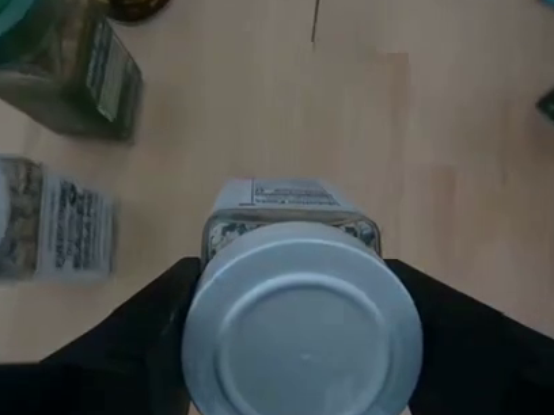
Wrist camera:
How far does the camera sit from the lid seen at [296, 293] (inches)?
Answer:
3.0
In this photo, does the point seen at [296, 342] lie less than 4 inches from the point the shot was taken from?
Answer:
yes
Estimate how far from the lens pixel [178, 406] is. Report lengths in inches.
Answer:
2.8
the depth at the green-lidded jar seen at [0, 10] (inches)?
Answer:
4.8
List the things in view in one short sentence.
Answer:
Several labelled jars and a black gripper are in view over a light wooden table.
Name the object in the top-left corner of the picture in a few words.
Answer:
a jar with a teal lid
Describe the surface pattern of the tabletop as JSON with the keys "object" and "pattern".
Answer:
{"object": "tabletop", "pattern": "light wood grain"}
